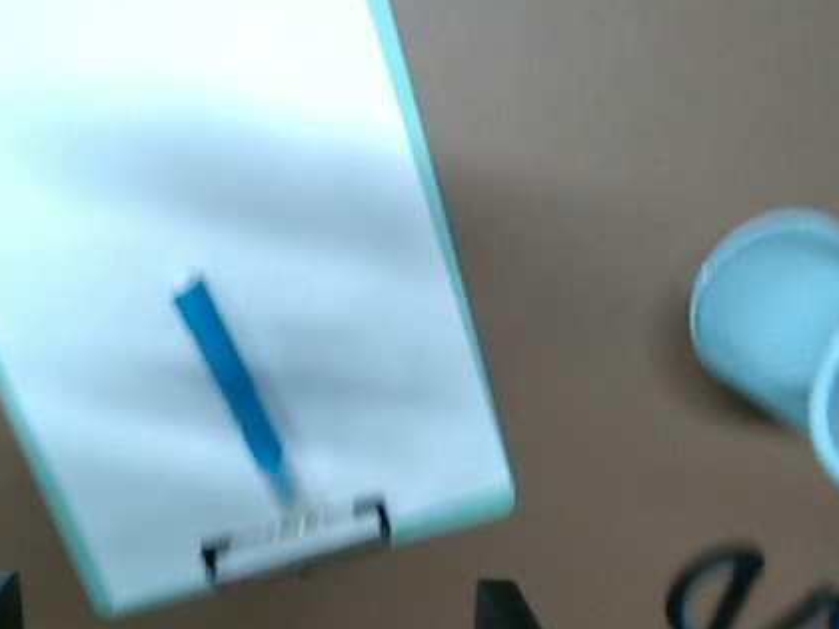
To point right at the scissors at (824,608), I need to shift 28.2 cm right and 11.8 cm down.
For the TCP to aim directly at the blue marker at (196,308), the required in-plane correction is 3.6 cm left and 4.2 cm up.
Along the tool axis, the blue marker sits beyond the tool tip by 18.9 cm.
